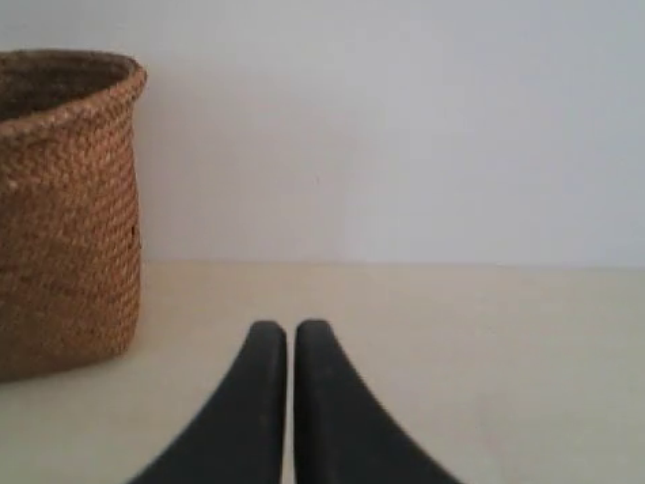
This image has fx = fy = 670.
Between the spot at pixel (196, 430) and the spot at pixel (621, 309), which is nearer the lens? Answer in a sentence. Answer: For the spot at pixel (621, 309) versus the spot at pixel (196, 430), closer to the camera is the spot at pixel (196, 430).
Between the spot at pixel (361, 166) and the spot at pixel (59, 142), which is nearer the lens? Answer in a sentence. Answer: For the spot at pixel (59, 142) versus the spot at pixel (361, 166), closer to the camera is the spot at pixel (59, 142).
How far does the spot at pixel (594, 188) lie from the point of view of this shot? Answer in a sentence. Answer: The distance from the camera to the spot at pixel (594, 188) comes out to 66.9 centimeters.
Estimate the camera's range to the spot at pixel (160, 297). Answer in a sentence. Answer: Along the camera's viewing axis, the spot at pixel (160, 297) is 67.2 centimeters out.
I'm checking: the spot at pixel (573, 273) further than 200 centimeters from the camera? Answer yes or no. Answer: No.
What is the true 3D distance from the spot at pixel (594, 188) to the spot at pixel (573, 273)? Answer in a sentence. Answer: The direct distance between the spot at pixel (594, 188) and the spot at pixel (573, 273) works out to 9.3 centimeters.
